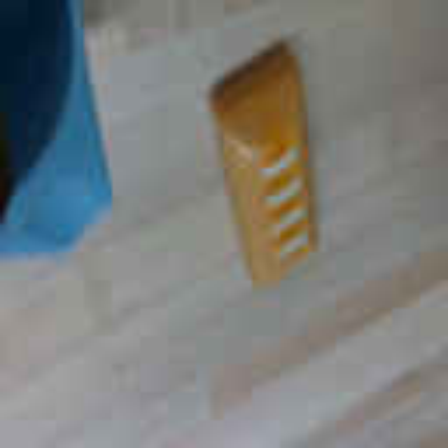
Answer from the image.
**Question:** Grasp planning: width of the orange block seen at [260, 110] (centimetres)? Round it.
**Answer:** 4 centimeters

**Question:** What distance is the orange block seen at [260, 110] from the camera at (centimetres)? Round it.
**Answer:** 22 centimeters

